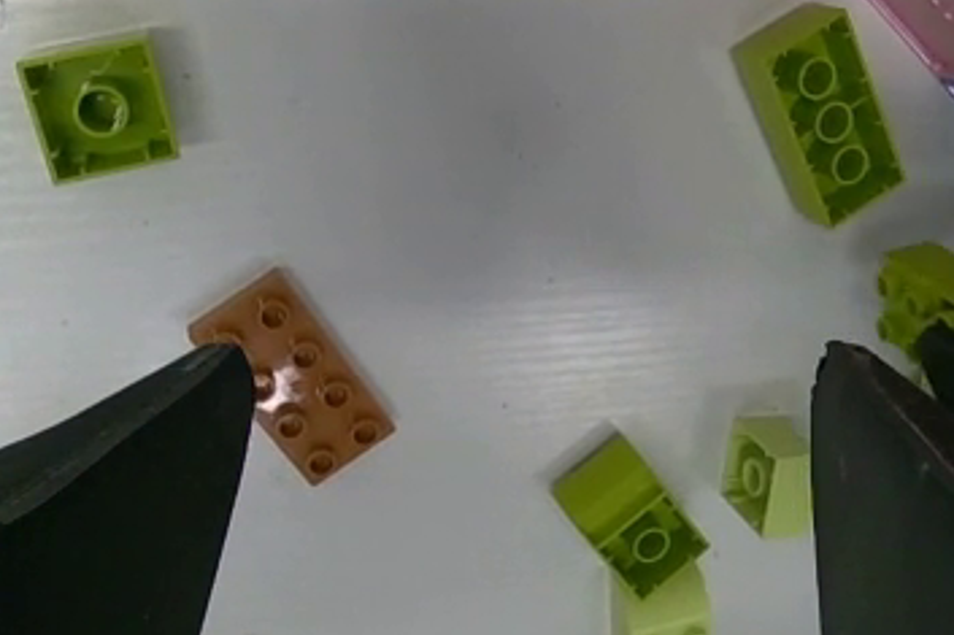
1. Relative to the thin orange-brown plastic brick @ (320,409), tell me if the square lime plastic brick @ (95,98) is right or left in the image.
Left
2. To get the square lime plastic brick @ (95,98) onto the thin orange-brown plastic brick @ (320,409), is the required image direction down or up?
Down
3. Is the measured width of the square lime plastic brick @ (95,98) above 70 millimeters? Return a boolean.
False
